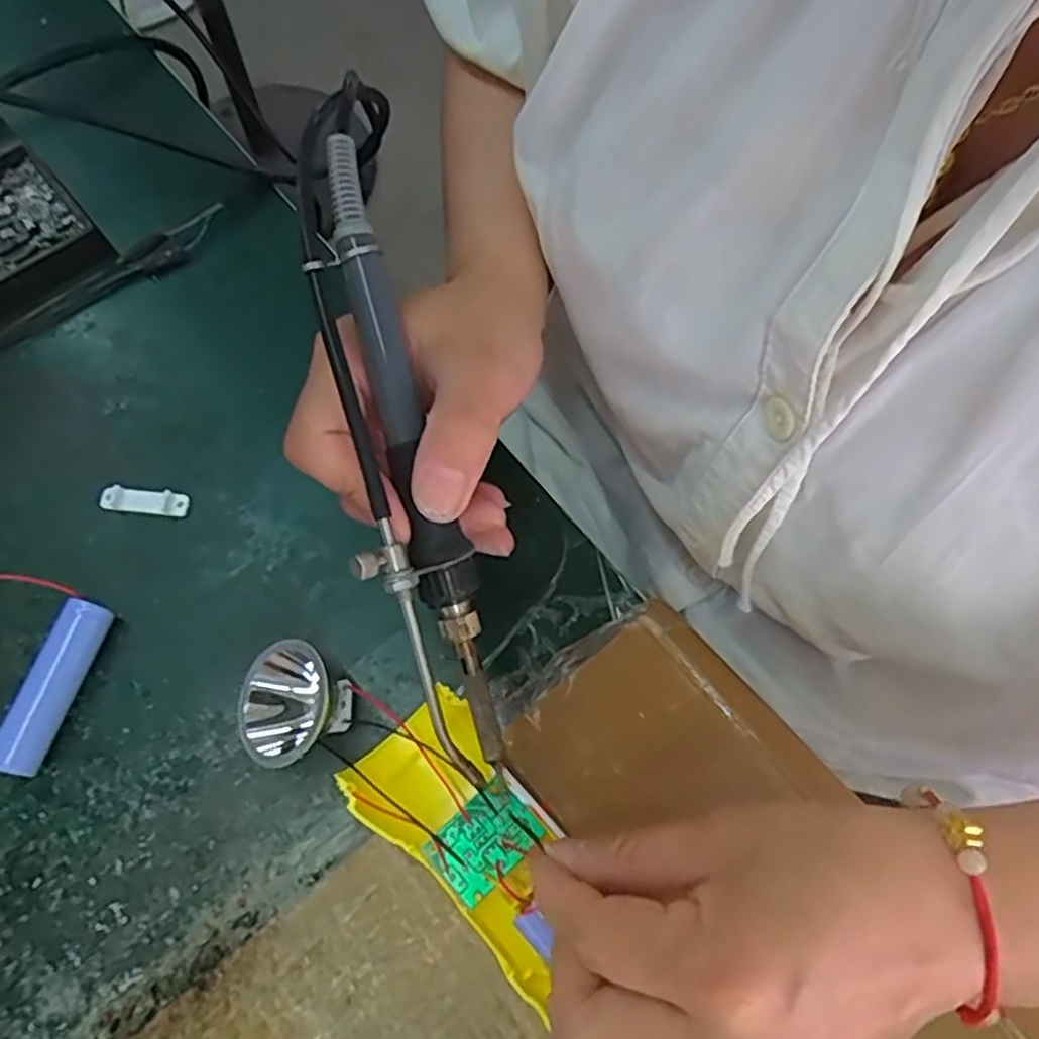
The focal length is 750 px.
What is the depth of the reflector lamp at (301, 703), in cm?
28.0
